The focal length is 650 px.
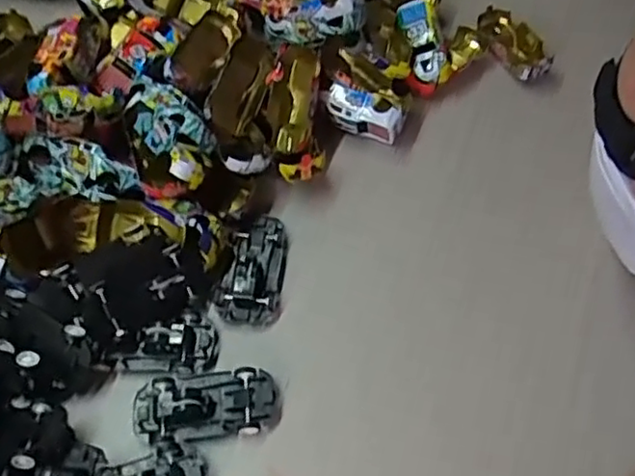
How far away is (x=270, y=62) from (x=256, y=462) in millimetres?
231

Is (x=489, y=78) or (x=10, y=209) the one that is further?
(x=489, y=78)

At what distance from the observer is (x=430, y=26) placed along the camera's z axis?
40.9 centimetres

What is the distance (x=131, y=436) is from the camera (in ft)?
0.99

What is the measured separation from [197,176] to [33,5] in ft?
0.74

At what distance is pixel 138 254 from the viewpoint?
324mm

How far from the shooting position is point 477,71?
16.66 inches

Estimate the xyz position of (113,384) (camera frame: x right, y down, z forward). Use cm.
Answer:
(-9.8, 7.1, 31.8)

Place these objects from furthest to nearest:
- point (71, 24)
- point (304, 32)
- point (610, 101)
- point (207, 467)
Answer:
point (304, 32)
point (71, 24)
point (207, 467)
point (610, 101)

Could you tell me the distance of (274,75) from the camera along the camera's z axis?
39.0 centimetres

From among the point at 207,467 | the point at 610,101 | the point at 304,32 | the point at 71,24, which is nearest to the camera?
the point at 610,101

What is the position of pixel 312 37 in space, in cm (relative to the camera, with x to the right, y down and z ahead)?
(-0.3, -12.3, 39.4)

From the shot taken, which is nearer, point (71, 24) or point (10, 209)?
point (10, 209)

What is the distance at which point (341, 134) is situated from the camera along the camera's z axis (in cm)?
39.6

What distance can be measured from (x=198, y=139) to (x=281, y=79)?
7.6cm

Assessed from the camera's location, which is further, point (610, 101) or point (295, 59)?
point (295, 59)

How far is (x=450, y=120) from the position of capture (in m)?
0.41

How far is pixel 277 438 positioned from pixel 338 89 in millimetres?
201

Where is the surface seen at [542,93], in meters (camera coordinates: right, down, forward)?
(0.147, -0.095, 0.416)

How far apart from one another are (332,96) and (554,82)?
0.498 feet

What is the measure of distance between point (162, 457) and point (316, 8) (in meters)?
0.26

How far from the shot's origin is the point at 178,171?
0.34 m

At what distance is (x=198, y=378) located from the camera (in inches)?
12.34
